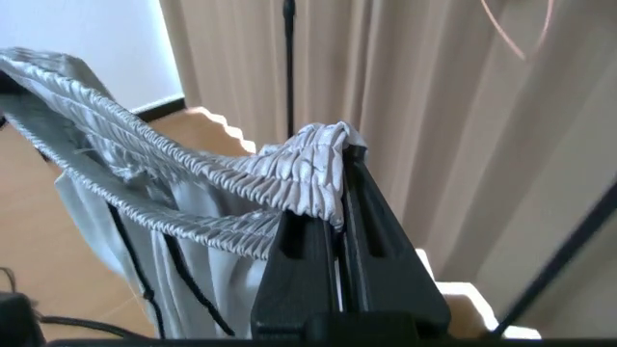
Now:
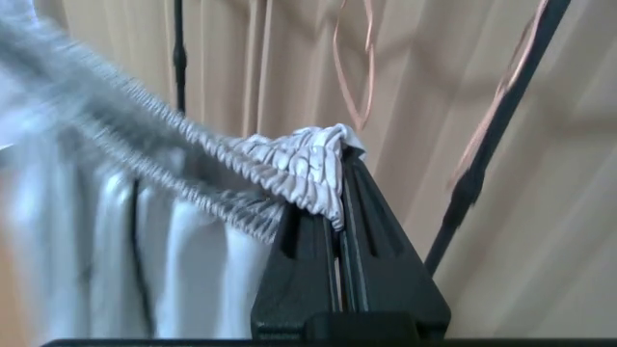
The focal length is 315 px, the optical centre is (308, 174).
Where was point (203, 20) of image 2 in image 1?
out of view
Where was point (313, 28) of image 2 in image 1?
out of view
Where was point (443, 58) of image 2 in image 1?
out of view
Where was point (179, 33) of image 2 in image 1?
out of view
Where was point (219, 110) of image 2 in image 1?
[323, 61]
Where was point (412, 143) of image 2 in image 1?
[561, 84]
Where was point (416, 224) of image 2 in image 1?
[555, 180]
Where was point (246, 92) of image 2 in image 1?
[354, 39]
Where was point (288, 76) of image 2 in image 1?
[404, 16]
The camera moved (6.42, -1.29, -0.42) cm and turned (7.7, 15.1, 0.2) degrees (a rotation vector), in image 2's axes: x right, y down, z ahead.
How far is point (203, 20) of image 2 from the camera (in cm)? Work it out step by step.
In image 1: out of view, so can't triangulate
Estimated depth ≈ 84.0 cm
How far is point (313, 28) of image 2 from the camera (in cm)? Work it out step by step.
In image 1: out of view, so can't triangulate
Estimated depth ≈ 66.7 cm
